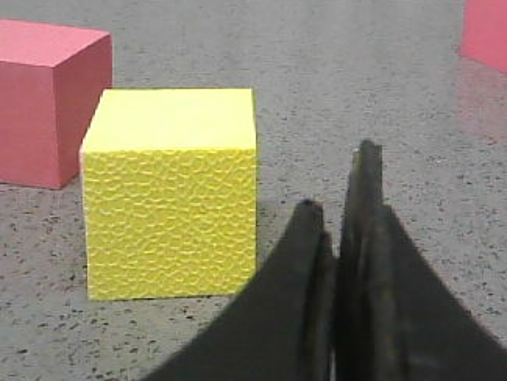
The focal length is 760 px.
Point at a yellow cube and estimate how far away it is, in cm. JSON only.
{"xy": [167, 153], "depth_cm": 26.4}
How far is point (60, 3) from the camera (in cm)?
69.5
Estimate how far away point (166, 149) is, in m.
0.26
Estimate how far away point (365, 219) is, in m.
0.11
